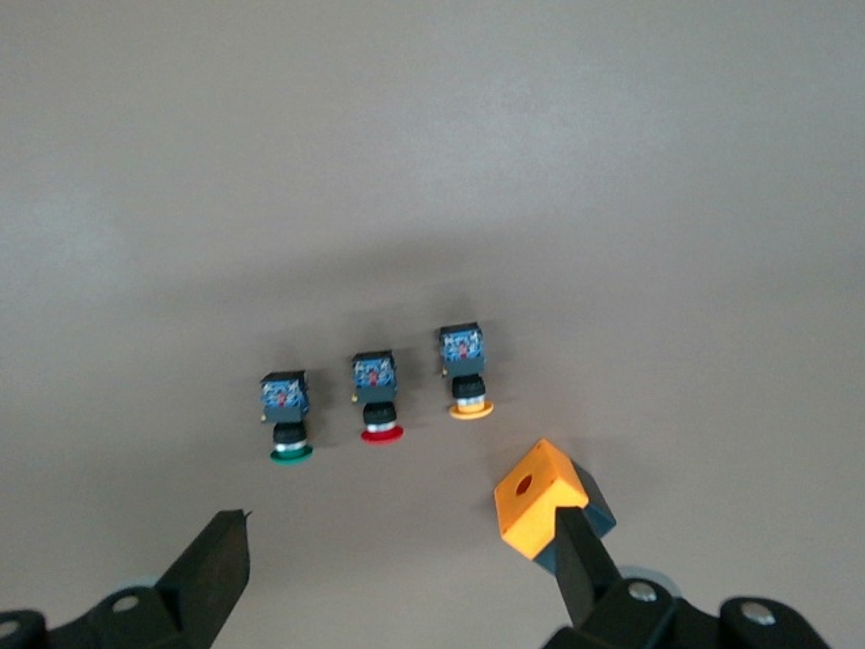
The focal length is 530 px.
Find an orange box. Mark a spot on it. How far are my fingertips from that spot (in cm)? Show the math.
Where the fingertips would meet: at (401, 517), depth ≈ 16.4 cm
Orange box: at (542, 483), depth ≈ 43.5 cm
Forward = object depth - fingertip depth = 43.5 - 16.4 = 27.1 cm
Right of the fingertips ≈ 10.0 cm
Down from the fingertips ≈ 7.1 cm
Distance = sqrt(forward^2 + right^2 + down^2) = sqrt(27.1^2 + 10.0^2 + 7.1^2) = 29.7 cm
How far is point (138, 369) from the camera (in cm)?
48.0
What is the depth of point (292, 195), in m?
0.442
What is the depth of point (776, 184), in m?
0.433
